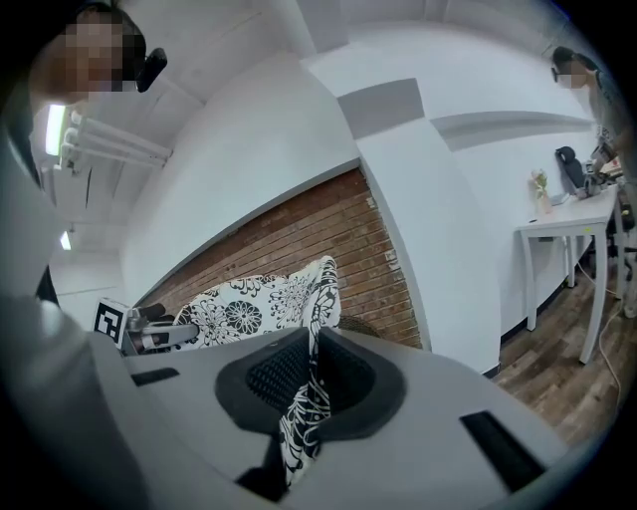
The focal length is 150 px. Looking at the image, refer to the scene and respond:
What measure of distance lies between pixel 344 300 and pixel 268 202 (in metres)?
0.729

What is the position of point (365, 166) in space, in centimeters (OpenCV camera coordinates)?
(24.1, -43.0, 66.7)

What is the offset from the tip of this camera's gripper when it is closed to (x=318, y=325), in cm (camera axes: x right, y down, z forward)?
(0.7, 0.2, 0.1)

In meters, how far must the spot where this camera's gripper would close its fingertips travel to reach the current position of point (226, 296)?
0.258

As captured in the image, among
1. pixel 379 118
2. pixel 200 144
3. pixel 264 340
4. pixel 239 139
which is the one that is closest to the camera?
pixel 264 340

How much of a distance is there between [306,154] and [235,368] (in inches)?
35.92

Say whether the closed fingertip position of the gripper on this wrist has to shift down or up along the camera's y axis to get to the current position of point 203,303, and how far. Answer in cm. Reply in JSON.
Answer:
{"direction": "down", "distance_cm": 5.1}

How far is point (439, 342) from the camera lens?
533 mm

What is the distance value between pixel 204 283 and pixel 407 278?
1.595 m

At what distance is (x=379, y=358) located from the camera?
6.2 cm

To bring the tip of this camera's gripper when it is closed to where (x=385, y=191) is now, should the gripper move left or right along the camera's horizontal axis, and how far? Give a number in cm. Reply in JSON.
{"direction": "right", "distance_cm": 30.7}

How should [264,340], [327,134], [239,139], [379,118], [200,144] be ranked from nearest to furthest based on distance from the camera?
[264,340] → [379,118] → [327,134] → [239,139] → [200,144]

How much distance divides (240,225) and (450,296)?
126.2 cm

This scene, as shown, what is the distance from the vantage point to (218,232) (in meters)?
0.930

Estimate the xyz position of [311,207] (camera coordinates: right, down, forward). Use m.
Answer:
(-0.039, -0.279, 0.895)

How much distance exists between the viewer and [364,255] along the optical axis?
81.9cm

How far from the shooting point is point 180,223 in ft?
3.520

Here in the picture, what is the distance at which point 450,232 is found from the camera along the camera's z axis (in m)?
0.519

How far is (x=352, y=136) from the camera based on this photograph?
2.005 feet

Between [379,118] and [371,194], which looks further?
[371,194]

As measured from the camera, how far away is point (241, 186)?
2.835 ft

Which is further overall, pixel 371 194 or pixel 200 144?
pixel 200 144

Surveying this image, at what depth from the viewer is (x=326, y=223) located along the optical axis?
2.858 ft

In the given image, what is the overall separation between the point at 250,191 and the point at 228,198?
19.3 centimetres

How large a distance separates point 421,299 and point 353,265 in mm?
391

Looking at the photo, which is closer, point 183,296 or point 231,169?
point 231,169

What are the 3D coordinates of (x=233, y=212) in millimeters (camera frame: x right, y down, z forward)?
(-546, -264, 886)
